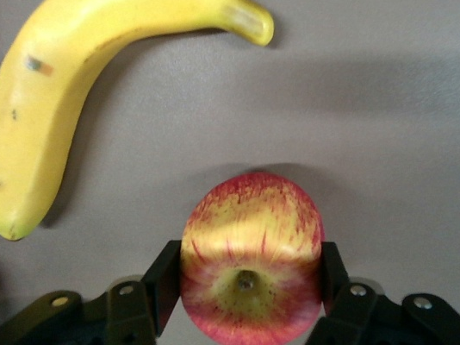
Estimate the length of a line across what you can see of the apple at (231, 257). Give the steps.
Real size ≈ 5.7 cm
Edge pixels: (181, 256), (318, 260)
Size in the image = sqrt((318 - 181)^2 + (260 - 256)^2) = 137 px
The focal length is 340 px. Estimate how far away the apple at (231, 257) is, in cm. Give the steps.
Distance from the camera = focal length * real size / size in the image = 340 * 5.7 / 137 = 14.1 cm
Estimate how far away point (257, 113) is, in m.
0.190
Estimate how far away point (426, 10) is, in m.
0.176
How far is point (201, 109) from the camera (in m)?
0.191
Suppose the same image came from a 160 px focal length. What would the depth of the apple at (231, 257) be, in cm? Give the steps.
Distance from the camera = focal length * real size / size in the image = 160 * 5.7 / 137 = 6.7 cm
